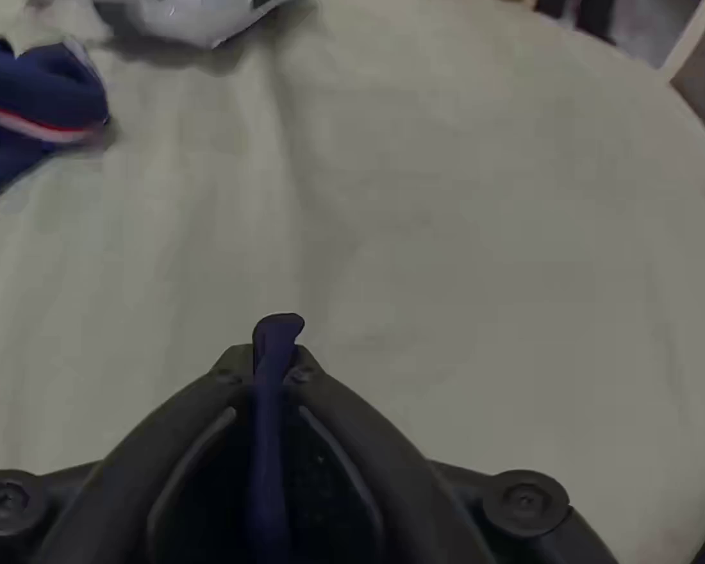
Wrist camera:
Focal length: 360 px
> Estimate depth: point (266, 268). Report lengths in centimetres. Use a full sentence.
Point (266, 268) appears at a camera distance of 15.0 centimetres.
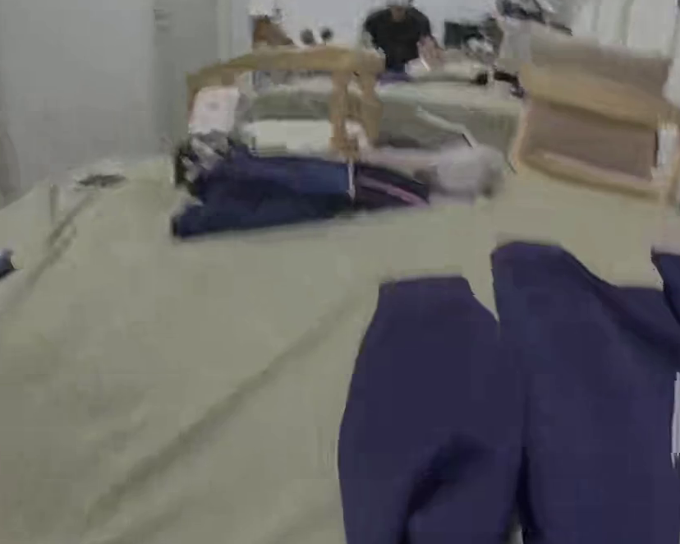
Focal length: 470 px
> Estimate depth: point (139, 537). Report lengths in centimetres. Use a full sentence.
Point (139, 537) appears at a camera distance of 25.3 centimetres.
